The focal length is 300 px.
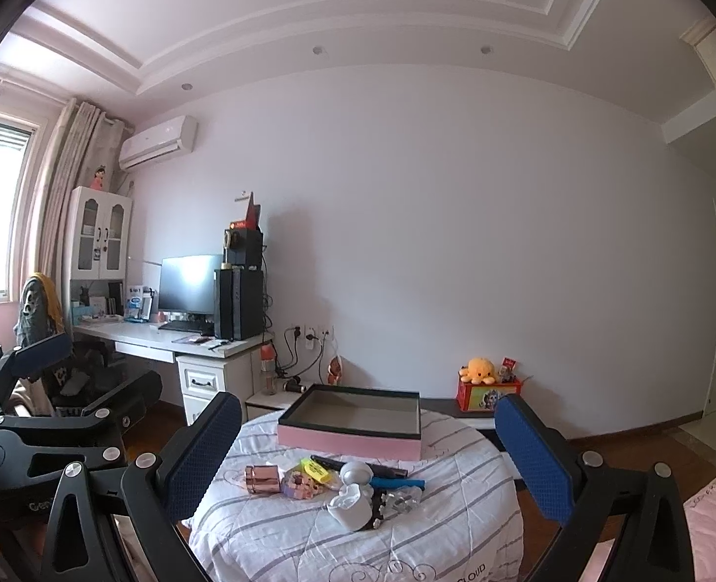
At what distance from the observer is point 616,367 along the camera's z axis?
4.614 ft

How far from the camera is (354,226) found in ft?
5.481

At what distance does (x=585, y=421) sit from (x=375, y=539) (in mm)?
1943

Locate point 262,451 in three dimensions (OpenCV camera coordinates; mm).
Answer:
(-182, 298, 491)

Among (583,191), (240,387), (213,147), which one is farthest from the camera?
(213,147)

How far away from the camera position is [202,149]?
1.851m

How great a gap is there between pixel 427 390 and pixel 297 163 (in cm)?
154.6

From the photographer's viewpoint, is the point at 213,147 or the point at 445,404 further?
the point at 213,147

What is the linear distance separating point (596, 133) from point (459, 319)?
173.6 cm

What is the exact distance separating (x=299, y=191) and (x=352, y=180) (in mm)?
325

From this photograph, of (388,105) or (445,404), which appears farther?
(388,105)

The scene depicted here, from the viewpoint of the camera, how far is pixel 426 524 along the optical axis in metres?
0.308

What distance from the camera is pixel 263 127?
1776mm

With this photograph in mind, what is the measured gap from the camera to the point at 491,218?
1561 mm

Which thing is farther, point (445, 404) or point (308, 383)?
point (308, 383)

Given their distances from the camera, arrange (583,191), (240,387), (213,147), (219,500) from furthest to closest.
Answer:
(213,147) > (583,191) > (240,387) > (219,500)

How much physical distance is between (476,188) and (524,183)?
0.323 meters

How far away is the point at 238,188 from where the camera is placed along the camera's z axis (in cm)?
178.9

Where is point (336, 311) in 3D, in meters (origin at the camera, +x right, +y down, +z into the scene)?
(-0.118, 0.114, 1.676)

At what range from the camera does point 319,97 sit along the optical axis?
1721 millimetres

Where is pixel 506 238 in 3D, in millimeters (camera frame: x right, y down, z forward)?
(831, -303, 1546)

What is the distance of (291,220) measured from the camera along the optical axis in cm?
172.6

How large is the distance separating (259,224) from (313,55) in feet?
3.981
